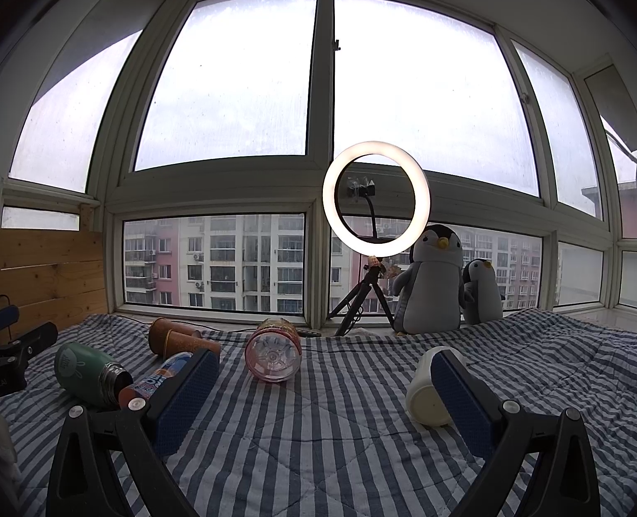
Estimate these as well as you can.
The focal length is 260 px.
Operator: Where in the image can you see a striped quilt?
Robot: <330, 436>
